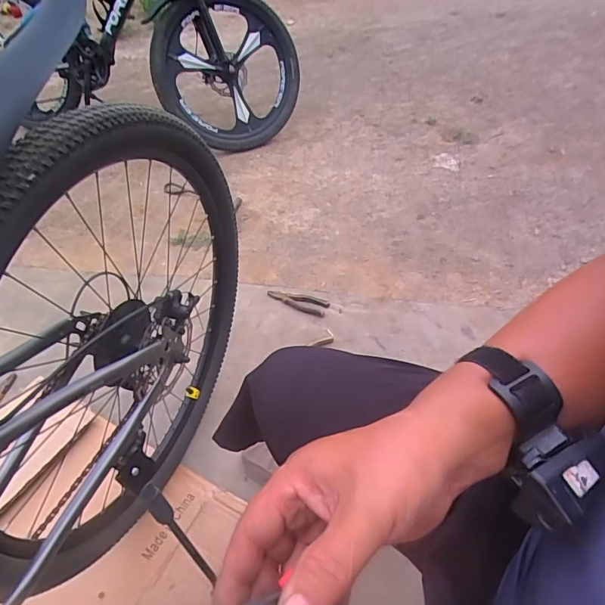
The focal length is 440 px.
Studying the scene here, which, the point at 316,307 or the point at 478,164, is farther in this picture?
the point at 478,164

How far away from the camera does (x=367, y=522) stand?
20.5 centimetres

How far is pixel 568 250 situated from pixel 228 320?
0.93 metres

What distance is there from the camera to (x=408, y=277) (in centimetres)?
116.2

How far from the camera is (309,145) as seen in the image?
5.285 feet

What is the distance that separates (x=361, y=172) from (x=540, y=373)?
52.04 inches

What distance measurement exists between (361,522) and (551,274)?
3.678ft

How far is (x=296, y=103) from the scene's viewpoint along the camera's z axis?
1633 millimetres

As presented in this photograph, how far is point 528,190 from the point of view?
1371 millimetres

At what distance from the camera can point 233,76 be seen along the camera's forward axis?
4.944 feet

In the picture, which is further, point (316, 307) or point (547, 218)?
point (547, 218)

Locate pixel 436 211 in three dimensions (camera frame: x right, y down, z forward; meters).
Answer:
(0.405, -0.275, 1.338)

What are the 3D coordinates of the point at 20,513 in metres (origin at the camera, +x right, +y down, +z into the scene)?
(-0.499, 0.373, 0.785)

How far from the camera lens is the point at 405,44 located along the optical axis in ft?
6.84

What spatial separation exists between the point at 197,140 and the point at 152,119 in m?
0.10

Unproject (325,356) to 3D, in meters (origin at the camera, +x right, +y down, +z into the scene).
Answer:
(0.023, 0.054, 0.446)

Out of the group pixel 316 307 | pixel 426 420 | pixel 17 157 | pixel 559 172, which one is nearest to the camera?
pixel 426 420

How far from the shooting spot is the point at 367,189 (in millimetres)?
1414

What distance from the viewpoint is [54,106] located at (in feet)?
5.68

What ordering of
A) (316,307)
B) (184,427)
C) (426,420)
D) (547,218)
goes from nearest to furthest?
(426,420) → (184,427) → (316,307) → (547,218)

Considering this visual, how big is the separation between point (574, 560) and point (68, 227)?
4.706ft

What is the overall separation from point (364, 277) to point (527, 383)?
916 mm

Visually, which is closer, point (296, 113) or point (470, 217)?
point (470, 217)
